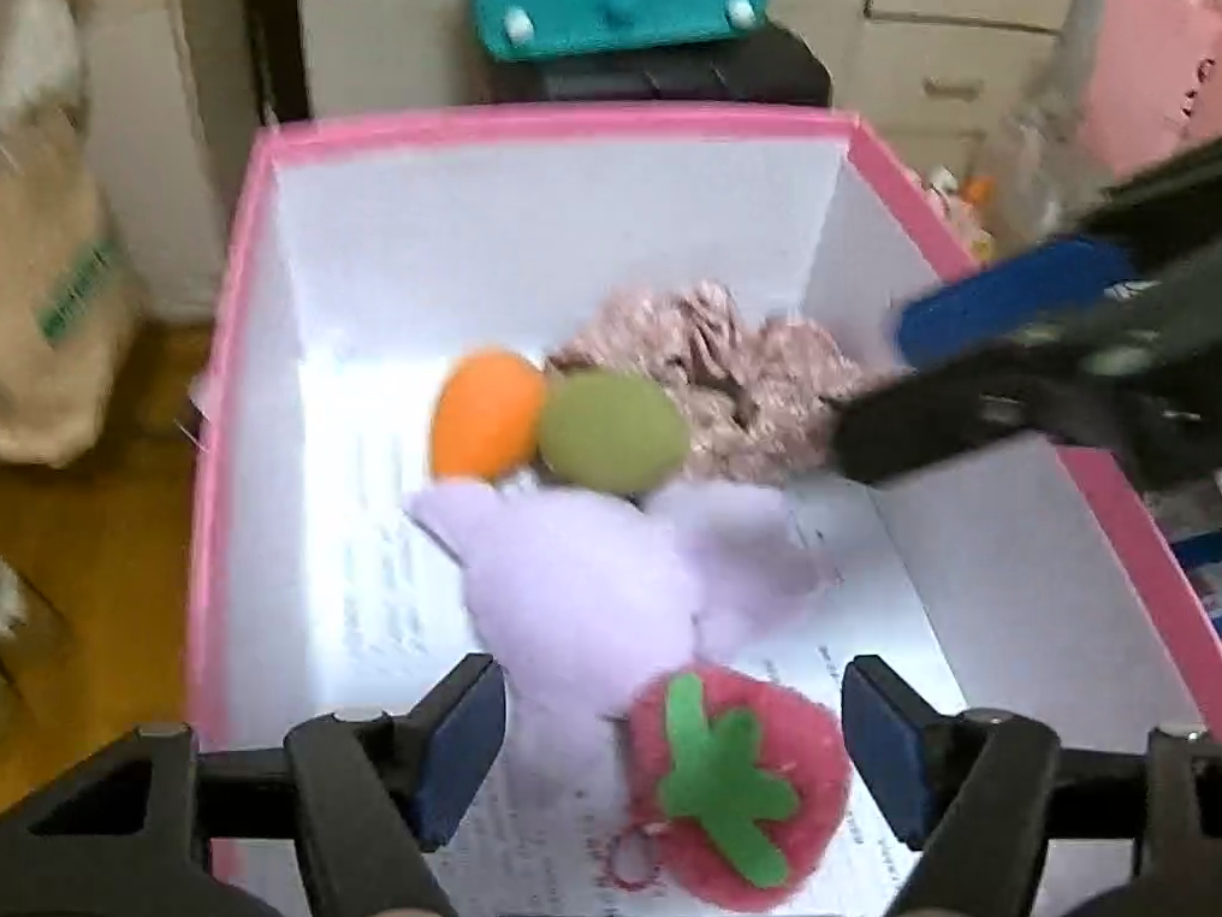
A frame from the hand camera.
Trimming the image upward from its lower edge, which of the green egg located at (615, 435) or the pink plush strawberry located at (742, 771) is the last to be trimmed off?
the green egg
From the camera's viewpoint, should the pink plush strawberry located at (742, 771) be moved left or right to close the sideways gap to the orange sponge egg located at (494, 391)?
left
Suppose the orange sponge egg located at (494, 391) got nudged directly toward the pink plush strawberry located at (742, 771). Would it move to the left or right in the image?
right
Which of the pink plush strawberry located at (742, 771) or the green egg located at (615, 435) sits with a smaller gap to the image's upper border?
the green egg
